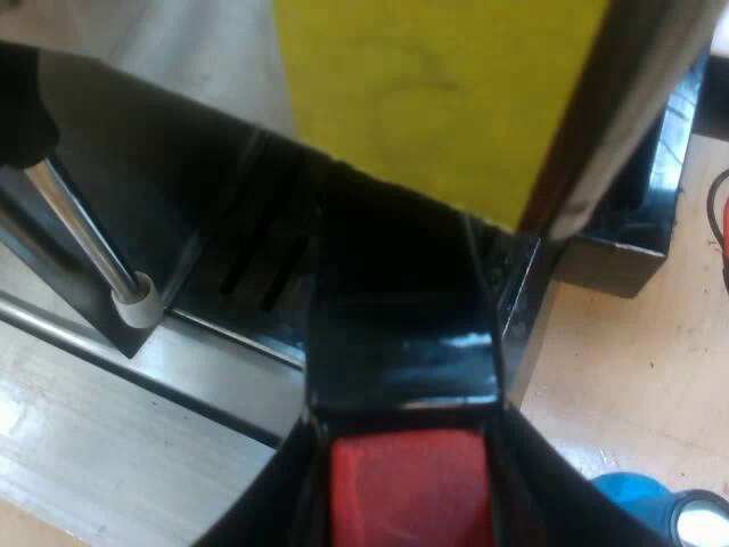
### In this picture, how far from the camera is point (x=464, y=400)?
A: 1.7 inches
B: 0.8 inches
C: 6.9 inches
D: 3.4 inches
D

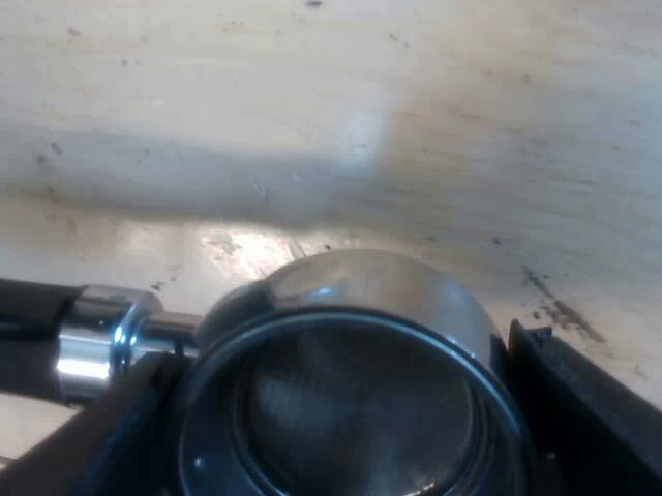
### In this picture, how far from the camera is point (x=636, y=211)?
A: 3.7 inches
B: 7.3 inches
B

